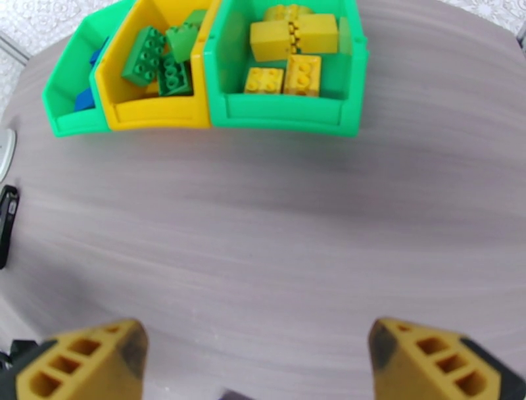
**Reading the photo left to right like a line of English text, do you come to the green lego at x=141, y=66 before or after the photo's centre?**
Before.

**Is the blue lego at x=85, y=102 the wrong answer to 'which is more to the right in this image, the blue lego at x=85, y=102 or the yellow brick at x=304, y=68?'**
Yes.

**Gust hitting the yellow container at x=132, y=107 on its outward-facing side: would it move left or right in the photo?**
Right.

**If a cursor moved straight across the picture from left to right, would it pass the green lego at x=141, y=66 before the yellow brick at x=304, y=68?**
Yes.

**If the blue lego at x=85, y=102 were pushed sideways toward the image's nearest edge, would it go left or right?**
Left.

